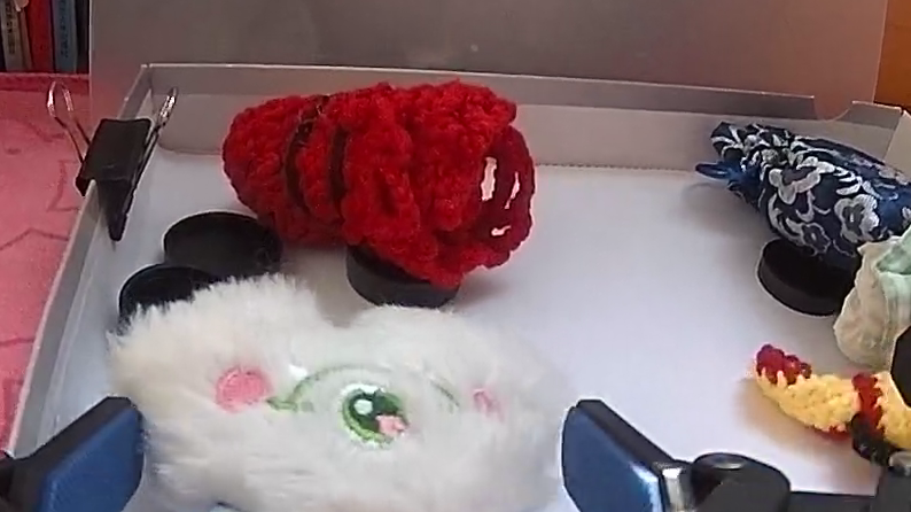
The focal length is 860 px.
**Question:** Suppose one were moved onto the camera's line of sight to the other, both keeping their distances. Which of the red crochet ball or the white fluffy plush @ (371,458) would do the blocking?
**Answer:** The white fluffy plush

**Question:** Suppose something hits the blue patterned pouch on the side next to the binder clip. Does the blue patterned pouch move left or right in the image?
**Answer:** Right

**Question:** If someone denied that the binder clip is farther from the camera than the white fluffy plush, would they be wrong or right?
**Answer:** Wrong

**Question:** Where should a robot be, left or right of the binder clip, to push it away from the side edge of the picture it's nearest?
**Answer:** Left

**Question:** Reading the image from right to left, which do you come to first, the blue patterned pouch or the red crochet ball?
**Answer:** The blue patterned pouch

